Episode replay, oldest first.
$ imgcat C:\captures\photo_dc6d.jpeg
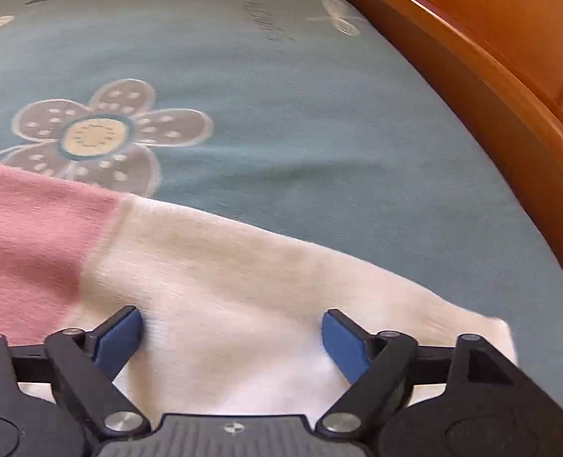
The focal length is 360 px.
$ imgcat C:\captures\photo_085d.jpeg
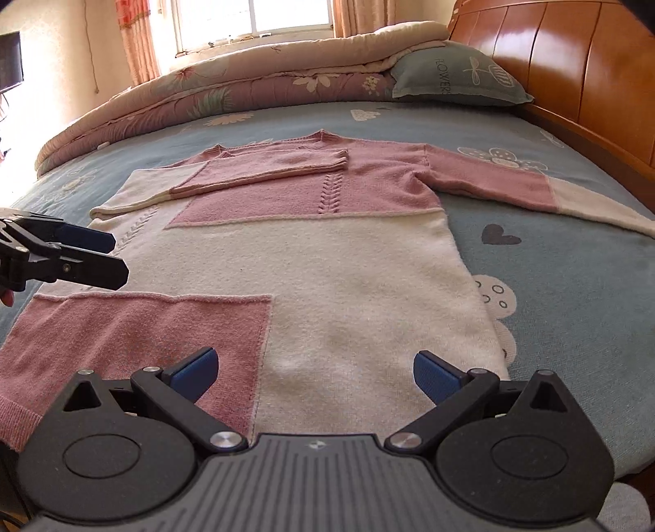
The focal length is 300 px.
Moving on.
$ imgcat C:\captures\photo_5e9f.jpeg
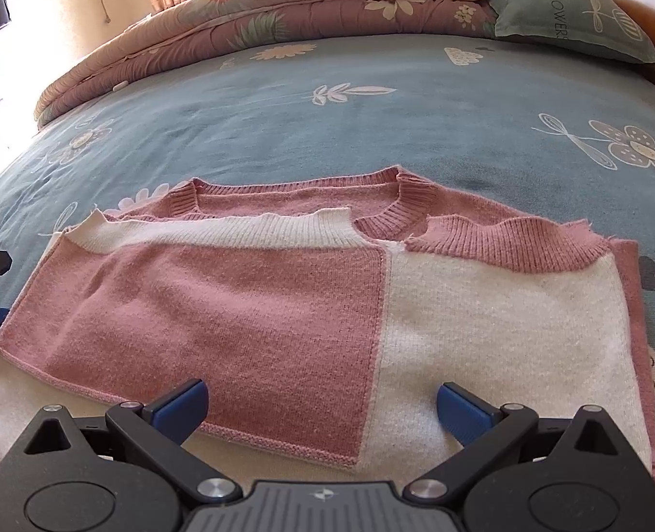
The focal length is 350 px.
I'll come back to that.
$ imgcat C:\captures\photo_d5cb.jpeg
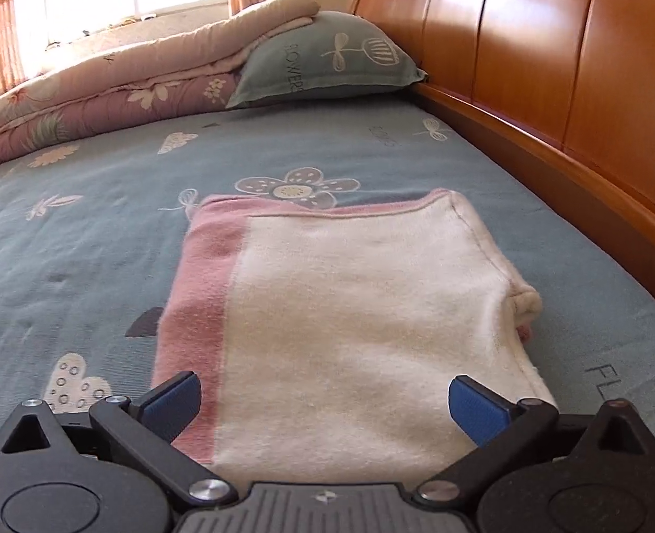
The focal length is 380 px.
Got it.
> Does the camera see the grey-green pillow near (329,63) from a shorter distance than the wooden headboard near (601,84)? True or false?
False
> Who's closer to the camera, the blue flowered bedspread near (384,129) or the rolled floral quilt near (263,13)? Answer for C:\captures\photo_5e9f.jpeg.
blue flowered bedspread
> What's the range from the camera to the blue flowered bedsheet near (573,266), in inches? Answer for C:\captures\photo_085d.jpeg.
8.0
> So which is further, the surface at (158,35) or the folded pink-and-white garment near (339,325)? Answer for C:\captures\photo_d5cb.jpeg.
surface at (158,35)
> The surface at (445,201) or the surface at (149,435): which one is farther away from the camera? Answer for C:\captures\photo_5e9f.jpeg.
surface at (445,201)
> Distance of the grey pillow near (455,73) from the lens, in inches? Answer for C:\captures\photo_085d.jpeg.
25.8
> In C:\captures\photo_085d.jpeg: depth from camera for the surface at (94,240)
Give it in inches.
8.5
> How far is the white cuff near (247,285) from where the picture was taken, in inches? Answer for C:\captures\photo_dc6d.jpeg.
6.4
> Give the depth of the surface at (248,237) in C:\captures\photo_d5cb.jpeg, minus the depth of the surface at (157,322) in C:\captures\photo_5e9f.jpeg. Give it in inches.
3.1
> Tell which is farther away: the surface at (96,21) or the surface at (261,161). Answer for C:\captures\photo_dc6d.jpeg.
surface at (96,21)
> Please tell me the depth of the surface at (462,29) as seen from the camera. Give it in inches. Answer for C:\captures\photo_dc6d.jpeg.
11.4
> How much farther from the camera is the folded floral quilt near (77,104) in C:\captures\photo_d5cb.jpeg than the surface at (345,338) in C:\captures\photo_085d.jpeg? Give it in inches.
27.0
